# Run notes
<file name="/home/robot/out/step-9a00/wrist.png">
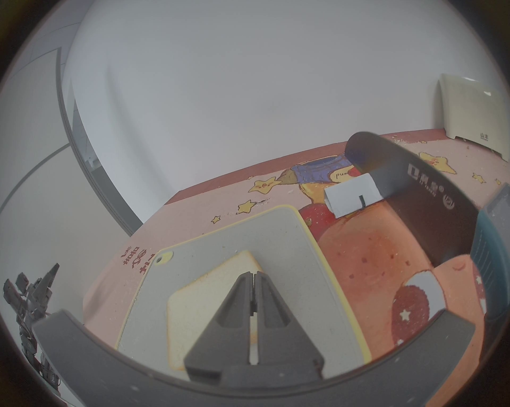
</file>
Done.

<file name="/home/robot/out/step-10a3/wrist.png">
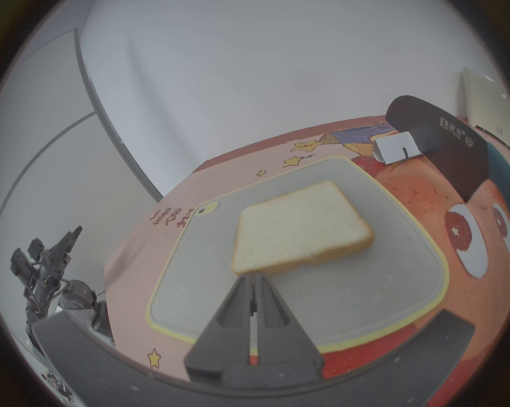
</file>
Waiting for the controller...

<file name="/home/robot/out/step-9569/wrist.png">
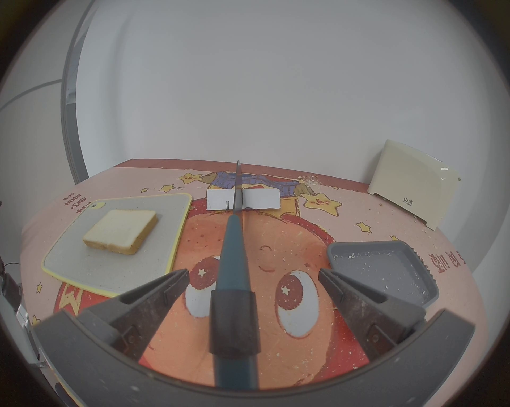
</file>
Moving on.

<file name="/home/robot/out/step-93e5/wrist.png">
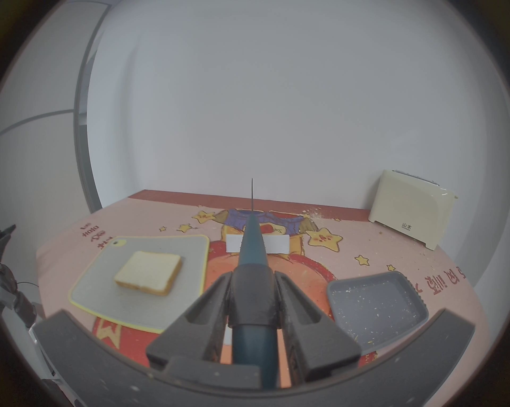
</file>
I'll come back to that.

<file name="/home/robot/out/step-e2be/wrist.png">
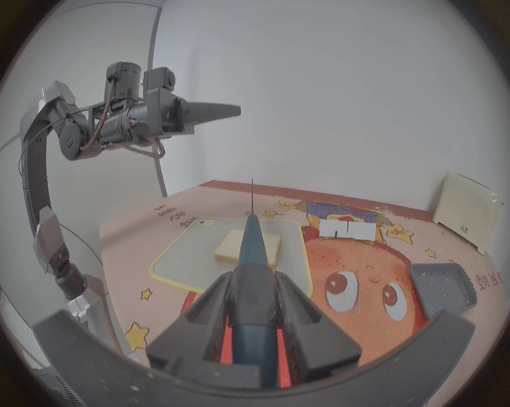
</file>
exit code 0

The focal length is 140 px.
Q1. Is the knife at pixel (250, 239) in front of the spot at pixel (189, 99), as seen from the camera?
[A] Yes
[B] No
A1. [A]

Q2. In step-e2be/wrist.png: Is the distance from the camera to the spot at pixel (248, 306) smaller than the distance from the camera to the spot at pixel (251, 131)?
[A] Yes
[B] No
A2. [A]

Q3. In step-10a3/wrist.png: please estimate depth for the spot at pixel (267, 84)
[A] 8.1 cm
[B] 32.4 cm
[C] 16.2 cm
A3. [B]

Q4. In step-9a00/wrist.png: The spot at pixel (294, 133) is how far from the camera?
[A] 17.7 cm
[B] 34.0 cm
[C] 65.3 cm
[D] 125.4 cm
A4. [B]

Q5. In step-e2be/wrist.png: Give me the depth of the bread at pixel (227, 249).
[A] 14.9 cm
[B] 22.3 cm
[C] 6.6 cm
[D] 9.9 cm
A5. [B]

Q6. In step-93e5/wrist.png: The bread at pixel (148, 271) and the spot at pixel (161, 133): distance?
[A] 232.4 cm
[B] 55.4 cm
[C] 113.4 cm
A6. [B]

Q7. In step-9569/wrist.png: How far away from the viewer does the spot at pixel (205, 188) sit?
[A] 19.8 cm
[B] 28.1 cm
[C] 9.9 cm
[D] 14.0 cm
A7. [B]

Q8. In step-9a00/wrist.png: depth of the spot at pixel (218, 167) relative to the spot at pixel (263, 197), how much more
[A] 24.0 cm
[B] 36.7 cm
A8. [A]

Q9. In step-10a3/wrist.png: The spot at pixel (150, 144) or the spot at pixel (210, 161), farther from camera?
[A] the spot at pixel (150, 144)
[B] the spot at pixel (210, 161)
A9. [A]

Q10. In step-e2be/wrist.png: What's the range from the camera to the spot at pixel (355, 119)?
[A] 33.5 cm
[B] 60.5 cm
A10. [A]

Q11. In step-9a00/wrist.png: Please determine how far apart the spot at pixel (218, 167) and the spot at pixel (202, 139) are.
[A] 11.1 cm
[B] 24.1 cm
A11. [A]

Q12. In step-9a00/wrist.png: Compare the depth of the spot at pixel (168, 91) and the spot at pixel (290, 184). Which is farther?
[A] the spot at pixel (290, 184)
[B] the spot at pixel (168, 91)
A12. [B]

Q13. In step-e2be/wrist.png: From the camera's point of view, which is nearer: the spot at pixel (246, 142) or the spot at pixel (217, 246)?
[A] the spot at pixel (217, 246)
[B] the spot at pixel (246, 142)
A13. [A]

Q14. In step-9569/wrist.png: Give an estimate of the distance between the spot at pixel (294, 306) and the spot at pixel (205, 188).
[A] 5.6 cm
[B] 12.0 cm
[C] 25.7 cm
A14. [C]

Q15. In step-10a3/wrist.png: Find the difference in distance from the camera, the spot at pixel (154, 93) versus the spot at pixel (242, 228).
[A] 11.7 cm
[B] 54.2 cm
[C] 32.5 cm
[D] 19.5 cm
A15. [C]

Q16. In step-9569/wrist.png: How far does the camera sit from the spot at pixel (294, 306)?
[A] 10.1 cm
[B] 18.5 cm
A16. [A]

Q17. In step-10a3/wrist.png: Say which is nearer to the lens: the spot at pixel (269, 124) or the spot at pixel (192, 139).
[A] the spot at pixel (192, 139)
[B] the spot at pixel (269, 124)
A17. [B]

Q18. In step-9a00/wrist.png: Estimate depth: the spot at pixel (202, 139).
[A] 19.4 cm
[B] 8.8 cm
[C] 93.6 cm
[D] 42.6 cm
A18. [D]

